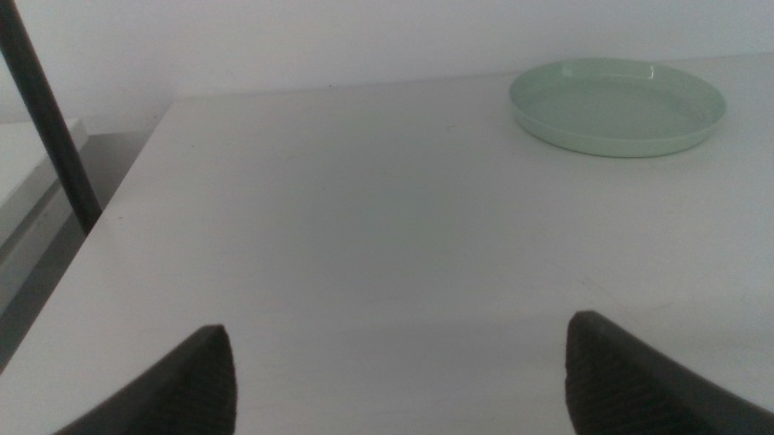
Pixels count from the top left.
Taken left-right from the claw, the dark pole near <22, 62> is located 9.3 in left.
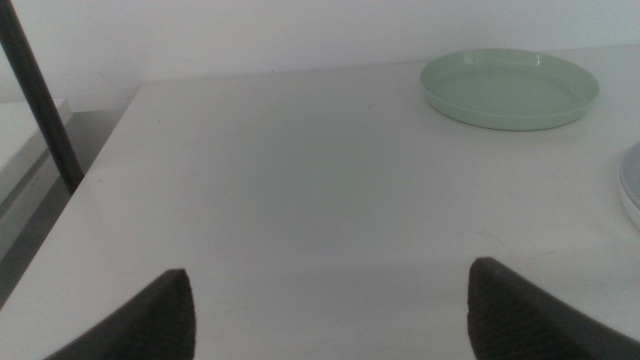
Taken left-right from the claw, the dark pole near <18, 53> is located 9.4 in left.
